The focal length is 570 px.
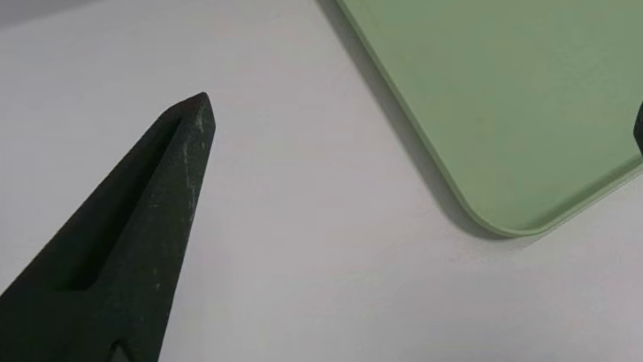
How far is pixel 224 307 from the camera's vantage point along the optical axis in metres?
0.272

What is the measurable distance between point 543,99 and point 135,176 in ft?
0.947

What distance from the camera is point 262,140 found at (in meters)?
0.300

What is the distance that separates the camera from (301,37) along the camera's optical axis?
323 millimetres

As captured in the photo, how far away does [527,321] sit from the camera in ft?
0.941

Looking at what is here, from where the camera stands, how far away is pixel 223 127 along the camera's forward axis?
300 mm

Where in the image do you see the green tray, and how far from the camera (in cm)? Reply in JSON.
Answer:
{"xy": [524, 78], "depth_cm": 33.2}

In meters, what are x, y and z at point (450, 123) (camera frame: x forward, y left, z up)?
(0.315, -0.073, 0.033)

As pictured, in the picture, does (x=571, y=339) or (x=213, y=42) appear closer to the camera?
(x=571, y=339)

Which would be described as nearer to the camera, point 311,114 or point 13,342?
point 13,342

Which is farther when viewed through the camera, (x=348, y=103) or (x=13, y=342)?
(x=348, y=103)

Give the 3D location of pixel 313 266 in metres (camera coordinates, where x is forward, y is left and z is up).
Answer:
(0.283, 0.003, -0.041)

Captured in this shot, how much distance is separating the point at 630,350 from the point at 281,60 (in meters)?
0.242

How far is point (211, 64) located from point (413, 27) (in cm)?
11.9

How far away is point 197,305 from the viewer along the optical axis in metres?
0.271

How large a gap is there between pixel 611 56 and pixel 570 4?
44mm

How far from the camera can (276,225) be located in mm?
287

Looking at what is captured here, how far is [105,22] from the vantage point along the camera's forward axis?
1.019ft
